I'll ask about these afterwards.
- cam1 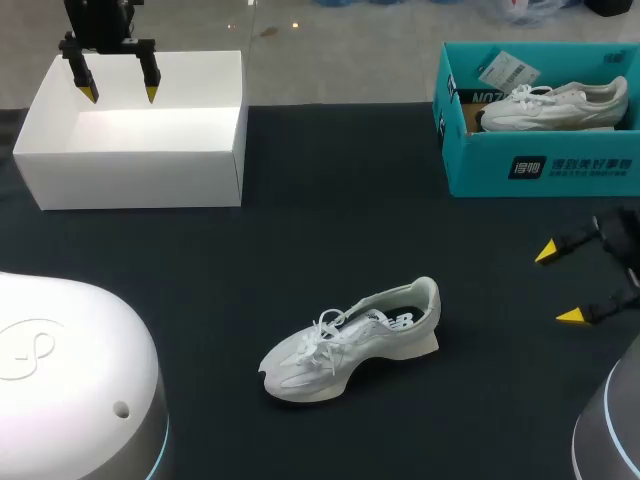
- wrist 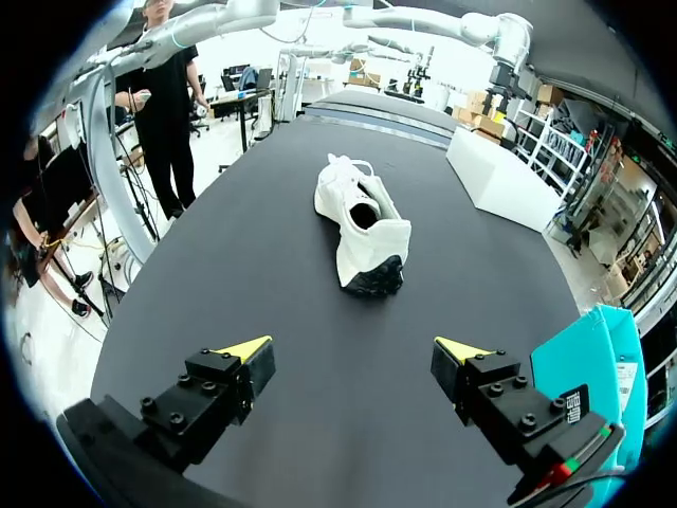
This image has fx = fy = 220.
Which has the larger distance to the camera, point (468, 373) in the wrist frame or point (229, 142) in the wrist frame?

Point (229, 142) in the wrist frame, by depth.

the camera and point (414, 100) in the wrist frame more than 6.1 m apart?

No

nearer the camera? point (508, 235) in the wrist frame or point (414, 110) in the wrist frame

Looks like point (508, 235) in the wrist frame.

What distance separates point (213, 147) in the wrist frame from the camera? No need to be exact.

That's 2.4 m.

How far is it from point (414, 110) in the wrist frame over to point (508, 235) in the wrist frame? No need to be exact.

My estimate is 1.6 m.

